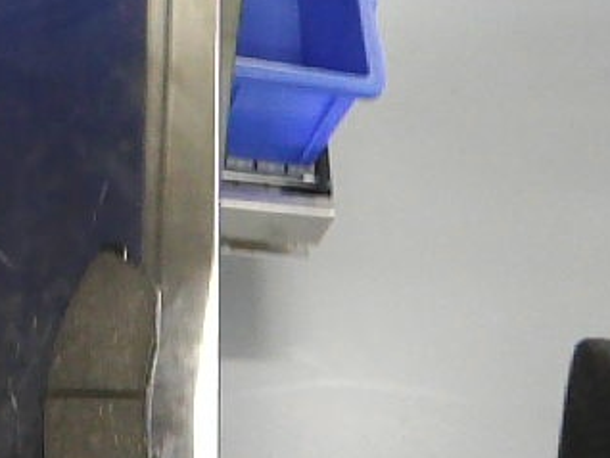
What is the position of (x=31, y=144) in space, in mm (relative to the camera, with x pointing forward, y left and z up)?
(368, 109, 33)

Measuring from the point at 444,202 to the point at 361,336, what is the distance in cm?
25.3

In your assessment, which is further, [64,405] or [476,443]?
[476,443]

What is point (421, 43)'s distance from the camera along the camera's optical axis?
60.41 inches

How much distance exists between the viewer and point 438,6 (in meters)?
1.58

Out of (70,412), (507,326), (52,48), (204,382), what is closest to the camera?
(70,412)

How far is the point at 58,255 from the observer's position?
34.7 centimetres

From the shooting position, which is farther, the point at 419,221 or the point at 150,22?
the point at 419,221

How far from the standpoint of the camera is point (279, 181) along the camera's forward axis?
3.499ft

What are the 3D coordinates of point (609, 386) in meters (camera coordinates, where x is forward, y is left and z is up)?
(0.110, -0.033, -0.017)

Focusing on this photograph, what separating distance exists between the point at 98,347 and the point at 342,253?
99.9cm

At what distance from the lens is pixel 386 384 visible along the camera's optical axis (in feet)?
4.01

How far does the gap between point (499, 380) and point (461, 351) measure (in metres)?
0.06

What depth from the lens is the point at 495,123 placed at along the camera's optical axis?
147.0cm

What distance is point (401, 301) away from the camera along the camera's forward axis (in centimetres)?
128.7

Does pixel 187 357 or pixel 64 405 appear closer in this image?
pixel 64 405

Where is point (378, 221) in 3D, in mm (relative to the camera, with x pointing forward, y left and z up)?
(1348, -103, 11)

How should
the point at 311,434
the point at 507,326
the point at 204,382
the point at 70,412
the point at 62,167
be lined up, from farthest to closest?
the point at 507,326
the point at 311,434
the point at 62,167
the point at 204,382
the point at 70,412

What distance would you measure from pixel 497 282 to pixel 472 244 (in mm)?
64

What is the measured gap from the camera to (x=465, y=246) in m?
1.35

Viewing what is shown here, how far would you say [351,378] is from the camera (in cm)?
121.7

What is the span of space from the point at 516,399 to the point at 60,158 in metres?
0.97

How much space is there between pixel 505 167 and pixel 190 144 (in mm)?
1105
